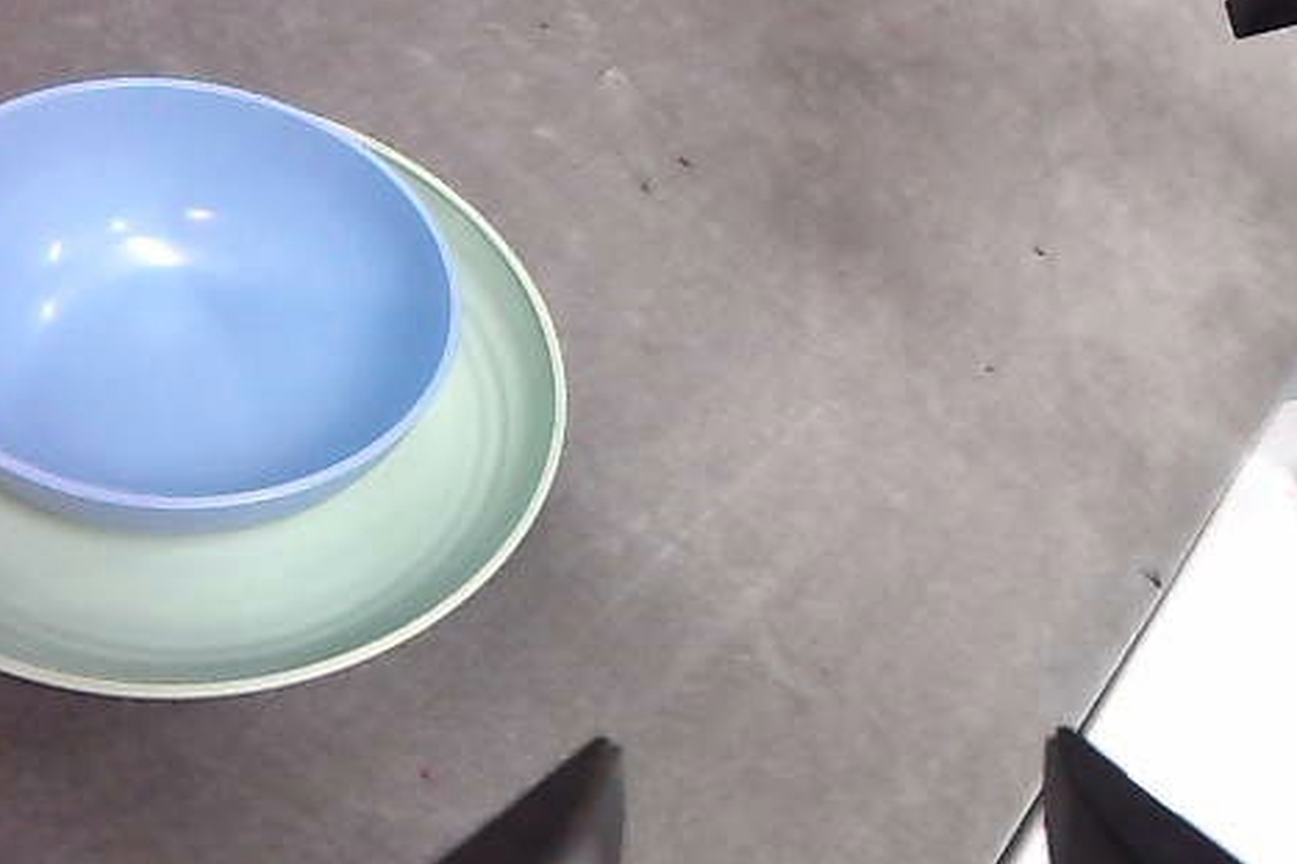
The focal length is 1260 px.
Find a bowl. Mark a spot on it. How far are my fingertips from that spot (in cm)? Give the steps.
Where the fingertips would meet: at (847, 771), depth ≈ 12.3 cm
Bowl: at (181, 287), depth ≈ 35.1 cm
Ahead = object depth − fingertip depth = 35.1 − 12.3 = 22.8 cm
Right of the fingertips ≈ -18.2 cm
Down from the fingertips ≈ -8.0 cm
Distance = √(ahead² + right² + down²) = √(22.8² + (-18.2)² + (-8.0)²) = 30.3 cm
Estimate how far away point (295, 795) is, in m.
0.329
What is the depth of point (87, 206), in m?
0.335
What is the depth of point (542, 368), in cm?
37.4
